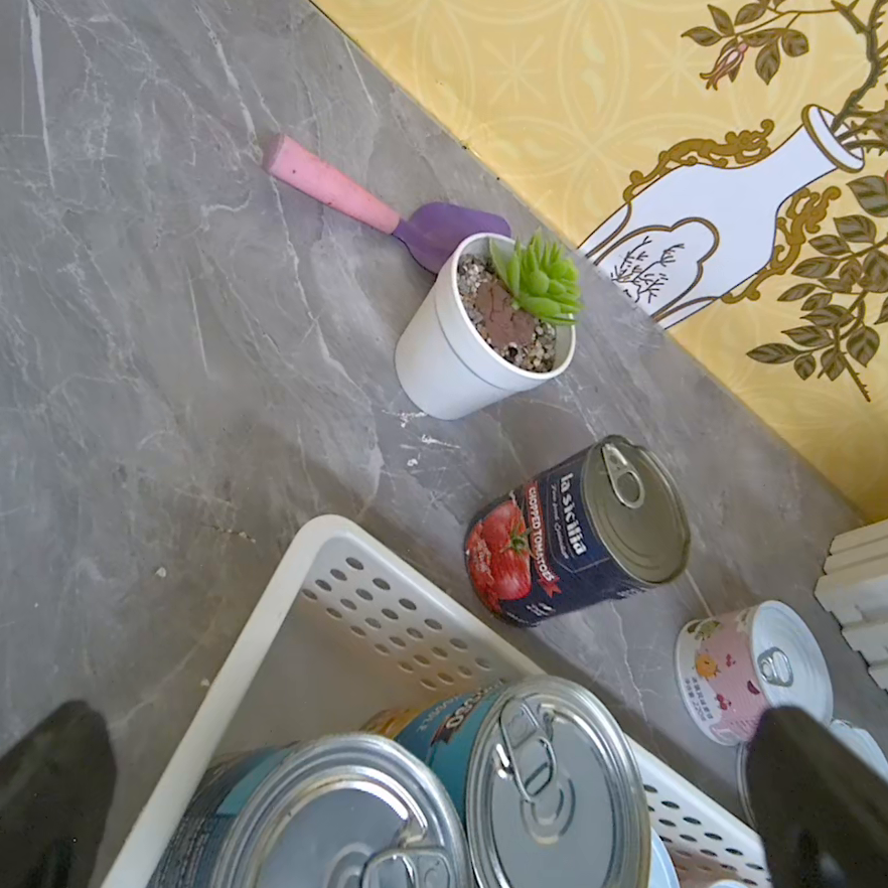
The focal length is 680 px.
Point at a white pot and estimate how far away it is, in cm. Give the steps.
Position in the image: (457, 376)
Edges: (435, 282), (512, 393)
Span in the image = √((512 − 435)² + (393 − 282)²) = 135 px
Physical span ≈ 7.4 cm
Depth = focal length × physical span ÷ span in the image = 680 × 7.4 ÷ 135 = 37.3 cm
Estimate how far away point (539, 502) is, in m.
0.363
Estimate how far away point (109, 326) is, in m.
0.350
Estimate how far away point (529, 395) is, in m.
0.504
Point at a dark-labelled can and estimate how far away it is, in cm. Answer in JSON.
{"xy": [525, 749], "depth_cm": 24.8}
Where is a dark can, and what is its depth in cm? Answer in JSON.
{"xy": [585, 536], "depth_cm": 32.8}
